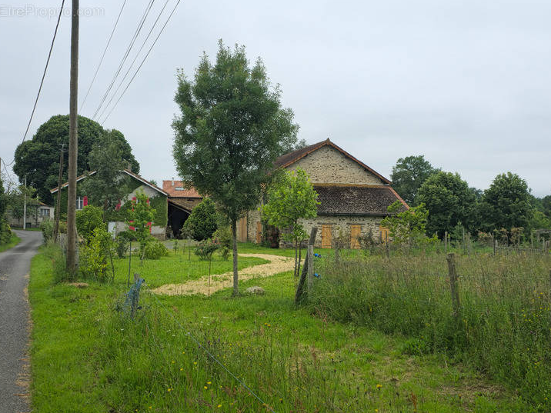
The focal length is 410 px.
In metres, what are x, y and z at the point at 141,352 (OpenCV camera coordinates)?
(-1.94, 2.11, 5.96)

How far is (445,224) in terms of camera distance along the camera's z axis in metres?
42.3

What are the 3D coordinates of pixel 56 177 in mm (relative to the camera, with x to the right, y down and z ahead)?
(-28899, -3854, 55009)

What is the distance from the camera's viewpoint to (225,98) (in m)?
11.7

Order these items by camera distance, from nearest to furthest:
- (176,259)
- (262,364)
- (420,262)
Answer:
(262,364), (420,262), (176,259)

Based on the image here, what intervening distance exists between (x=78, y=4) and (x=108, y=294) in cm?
997

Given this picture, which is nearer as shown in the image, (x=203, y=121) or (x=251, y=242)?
(x=203, y=121)

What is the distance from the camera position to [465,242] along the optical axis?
19.2 m

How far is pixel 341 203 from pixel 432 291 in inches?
1023

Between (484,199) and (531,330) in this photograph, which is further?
(484,199)

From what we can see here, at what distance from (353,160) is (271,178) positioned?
25152 mm

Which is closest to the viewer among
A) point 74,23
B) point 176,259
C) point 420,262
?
point 420,262

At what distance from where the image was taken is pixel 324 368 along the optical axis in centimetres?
508

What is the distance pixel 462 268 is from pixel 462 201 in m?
38.3

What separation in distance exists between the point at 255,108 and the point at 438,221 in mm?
35682

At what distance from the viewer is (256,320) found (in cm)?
883

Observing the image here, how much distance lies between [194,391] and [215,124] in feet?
27.3

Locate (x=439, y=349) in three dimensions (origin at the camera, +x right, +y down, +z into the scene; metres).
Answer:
(2.63, 2.29, 6.59)

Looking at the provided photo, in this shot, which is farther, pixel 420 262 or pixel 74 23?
pixel 74 23

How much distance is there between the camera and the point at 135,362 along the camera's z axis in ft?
18.4

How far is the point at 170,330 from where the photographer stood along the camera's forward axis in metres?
6.68

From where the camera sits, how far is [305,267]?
394 inches

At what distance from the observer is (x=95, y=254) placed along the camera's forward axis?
13.9 m
